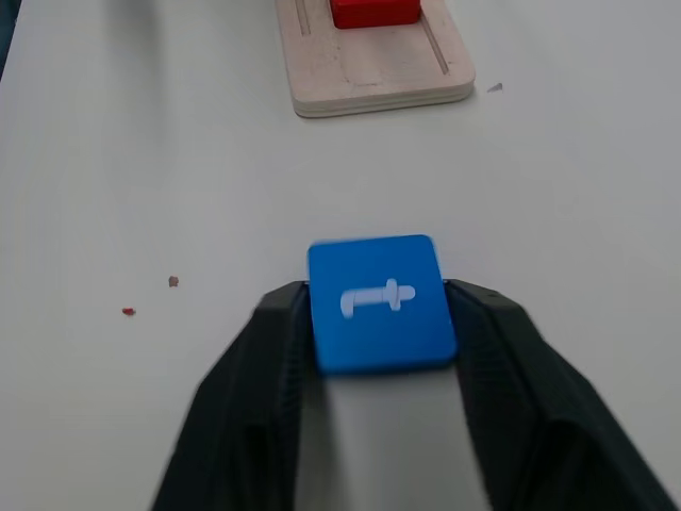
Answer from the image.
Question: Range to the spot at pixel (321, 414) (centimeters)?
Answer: approx. 9.3 centimeters

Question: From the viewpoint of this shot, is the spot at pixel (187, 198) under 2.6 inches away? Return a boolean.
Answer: false

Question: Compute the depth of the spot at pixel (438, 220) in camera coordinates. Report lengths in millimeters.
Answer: approx. 119 millimeters

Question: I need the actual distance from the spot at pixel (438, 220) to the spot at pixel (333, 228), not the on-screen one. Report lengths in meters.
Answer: approx. 0.030 meters

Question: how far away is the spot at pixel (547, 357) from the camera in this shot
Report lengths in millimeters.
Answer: approx. 66 millimeters

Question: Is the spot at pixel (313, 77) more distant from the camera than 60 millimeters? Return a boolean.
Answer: true

